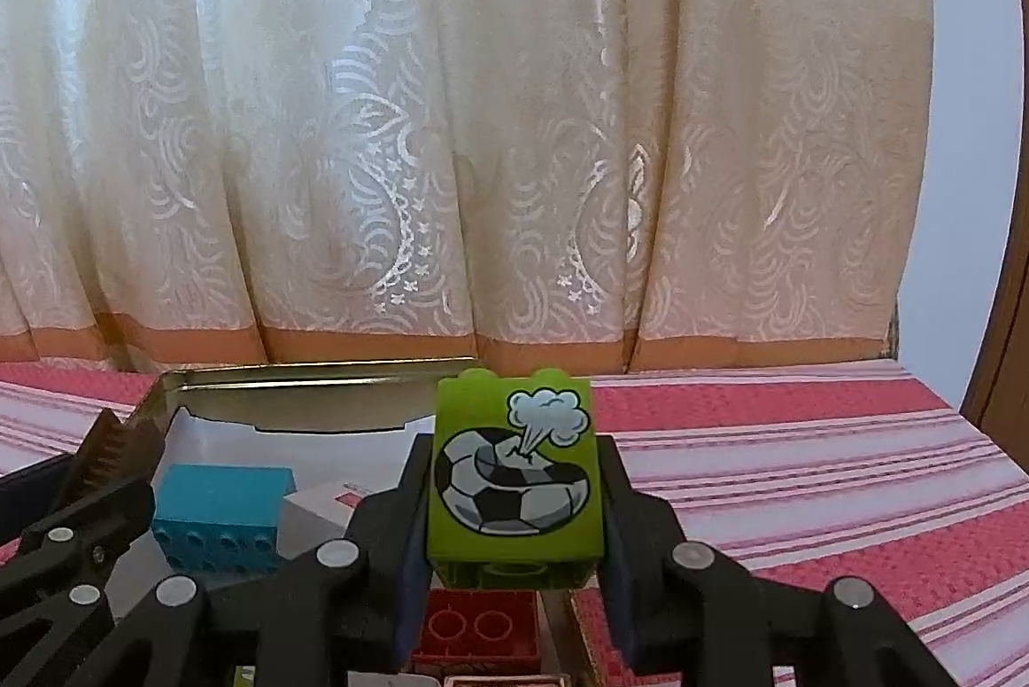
**Question:** Assuming identical actual sizes, which would cover more pixels: the turquoise block located at (220, 511) or the green football-printed block located at (513, 471)?
**Answer:** The green football-printed block.

**Question:** Which side of the turquoise block located at (220, 511), left or right as the camera sees it, would you poke so that it slides closer to the green football-printed block located at (513, 471)?
**Answer:** Left.

**Question:** If this photo were flipped left-to-right, would the turquoise block located at (220, 511) appear to the right or left of the green football-printed block located at (513, 471)?
**Answer:** Right.

